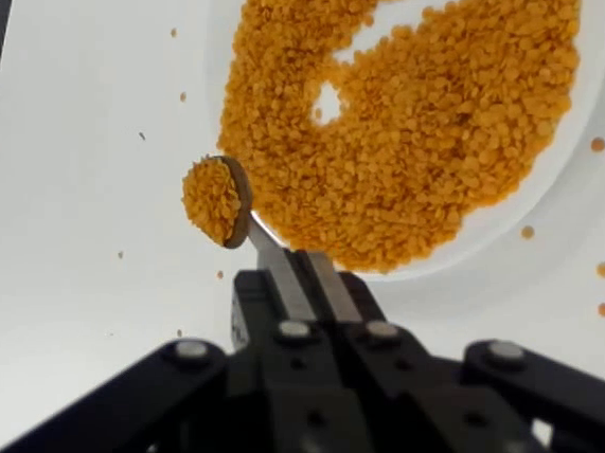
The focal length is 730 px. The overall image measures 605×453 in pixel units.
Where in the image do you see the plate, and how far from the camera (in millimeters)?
(598, 0), 238 millimeters

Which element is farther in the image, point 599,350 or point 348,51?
point 348,51

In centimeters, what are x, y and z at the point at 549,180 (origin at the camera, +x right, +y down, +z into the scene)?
(7.6, -1.5, 25.0)

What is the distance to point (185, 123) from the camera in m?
0.401

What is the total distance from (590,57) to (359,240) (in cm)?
10.4

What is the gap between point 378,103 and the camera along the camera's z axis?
0.300 meters

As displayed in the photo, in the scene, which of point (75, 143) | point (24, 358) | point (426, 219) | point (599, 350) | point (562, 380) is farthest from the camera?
point (24, 358)

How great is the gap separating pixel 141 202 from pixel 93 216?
59 mm

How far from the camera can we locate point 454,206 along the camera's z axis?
0.280 metres

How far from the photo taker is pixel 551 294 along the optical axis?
270 millimetres

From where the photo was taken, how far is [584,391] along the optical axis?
11.9cm

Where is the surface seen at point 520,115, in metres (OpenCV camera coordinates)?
(0.069, -0.037, 0.257)

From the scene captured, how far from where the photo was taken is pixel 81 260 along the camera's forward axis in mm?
496

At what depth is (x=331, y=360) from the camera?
11.9 centimetres

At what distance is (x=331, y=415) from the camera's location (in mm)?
98

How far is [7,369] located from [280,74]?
1.337ft

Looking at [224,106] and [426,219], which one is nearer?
[426,219]

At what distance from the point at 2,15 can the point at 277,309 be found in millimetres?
2397

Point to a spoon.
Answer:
(269,247)
